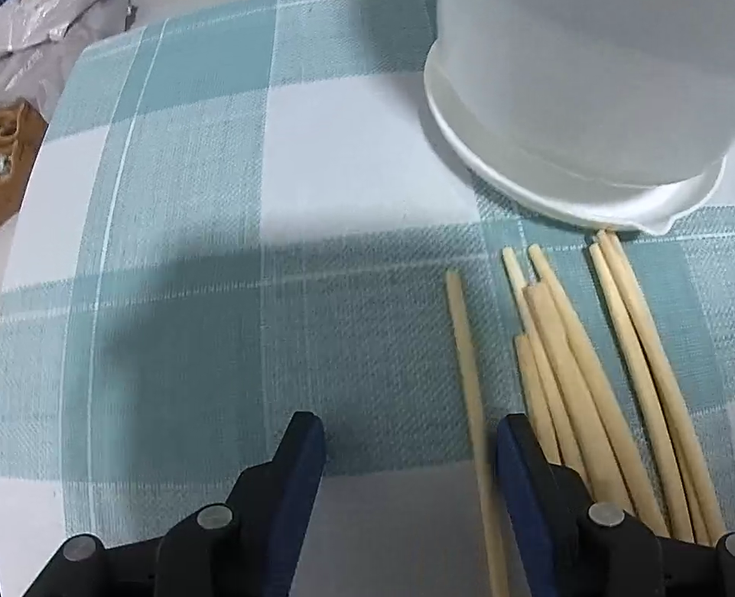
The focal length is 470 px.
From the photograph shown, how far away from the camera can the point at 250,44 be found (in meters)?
0.190

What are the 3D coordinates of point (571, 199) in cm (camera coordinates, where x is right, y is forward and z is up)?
(6.1, 13.1, 3.1)

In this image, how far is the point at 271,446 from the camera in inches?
5.02

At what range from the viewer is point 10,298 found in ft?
0.503

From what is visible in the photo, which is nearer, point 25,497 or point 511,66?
point 511,66

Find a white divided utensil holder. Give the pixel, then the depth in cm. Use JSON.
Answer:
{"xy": [600, 44], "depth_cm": 7.8}

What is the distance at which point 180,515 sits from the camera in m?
0.122

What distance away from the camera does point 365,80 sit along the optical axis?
175mm

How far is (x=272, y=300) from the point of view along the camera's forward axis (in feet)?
0.471

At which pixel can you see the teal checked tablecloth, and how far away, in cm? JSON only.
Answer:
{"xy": [180, 220], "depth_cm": 15.8}

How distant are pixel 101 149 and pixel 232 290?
0.101 metres

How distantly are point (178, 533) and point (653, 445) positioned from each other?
0.124 metres

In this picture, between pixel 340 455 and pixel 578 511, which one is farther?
pixel 340 455

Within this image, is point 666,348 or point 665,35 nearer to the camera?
point 665,35

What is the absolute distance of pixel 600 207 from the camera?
129mm

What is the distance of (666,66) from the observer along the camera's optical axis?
0.240 ft

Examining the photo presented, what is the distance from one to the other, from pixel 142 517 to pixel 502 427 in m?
0.110

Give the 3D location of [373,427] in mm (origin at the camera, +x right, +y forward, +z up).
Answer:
(1, 127, -36)

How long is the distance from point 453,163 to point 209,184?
87 millimetres
